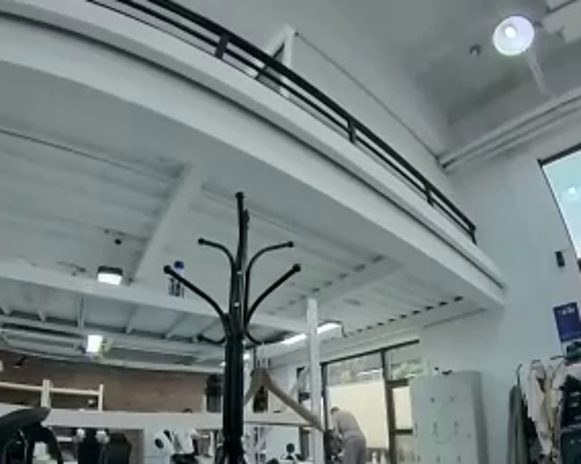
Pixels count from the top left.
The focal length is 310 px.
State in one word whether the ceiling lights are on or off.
On

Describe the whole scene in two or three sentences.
A black coat stand with curved arms rises in the middle of a high-ceilinged indoor space, with a wooden hanger on it. A white mezzanine with a black railing curves overhead, and bright lamps hang from the ceilings. In the background a person leans forward near a window, with pale lockers and hanging clothes to the right.

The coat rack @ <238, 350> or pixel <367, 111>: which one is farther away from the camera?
pixel <367, 111>

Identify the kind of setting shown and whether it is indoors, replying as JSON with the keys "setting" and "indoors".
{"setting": "large open room with a mezzanine", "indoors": true}

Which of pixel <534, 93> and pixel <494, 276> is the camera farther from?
pixel <534, 93>

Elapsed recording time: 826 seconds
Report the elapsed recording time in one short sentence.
The elapsed recording time is 826 seconds.

